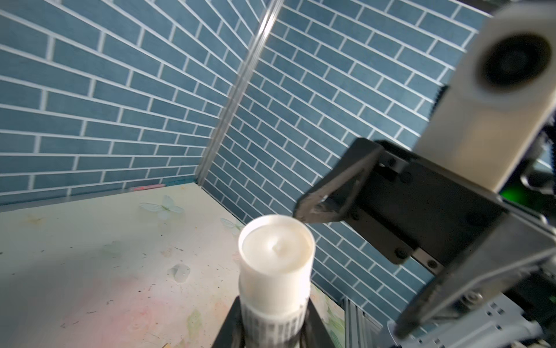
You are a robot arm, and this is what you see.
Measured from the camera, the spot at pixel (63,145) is 0.397 metres away.
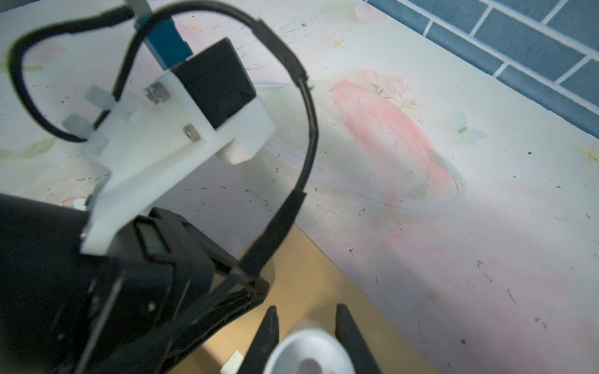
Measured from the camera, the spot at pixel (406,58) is 0.296 metres away.
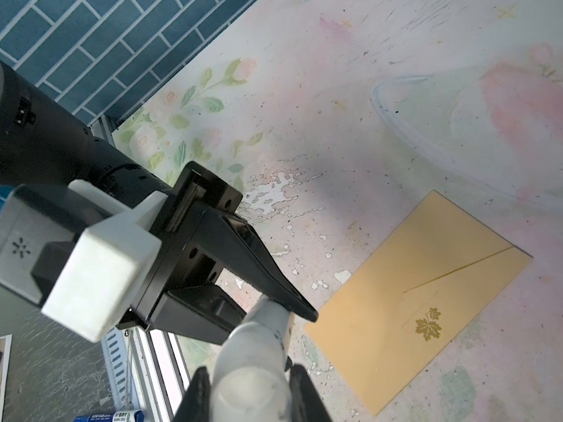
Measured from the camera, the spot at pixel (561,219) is 0.342 metres away.
